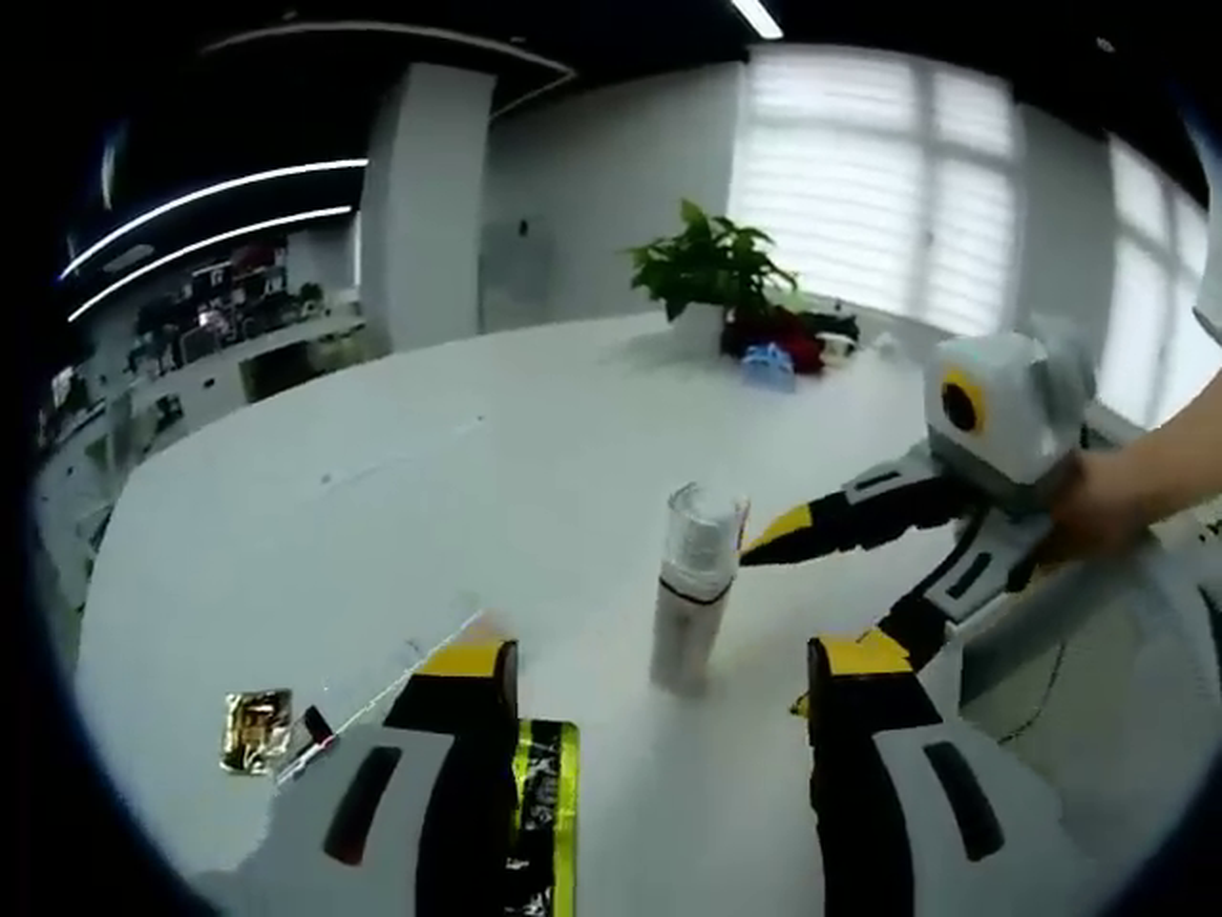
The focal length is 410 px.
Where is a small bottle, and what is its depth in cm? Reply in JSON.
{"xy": [707, 520], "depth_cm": 15.2}
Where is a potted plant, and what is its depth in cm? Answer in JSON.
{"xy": [715, 268], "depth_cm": 78.8}
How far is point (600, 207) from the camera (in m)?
2.357
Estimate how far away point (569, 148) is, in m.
2.249
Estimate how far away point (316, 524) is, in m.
0.287
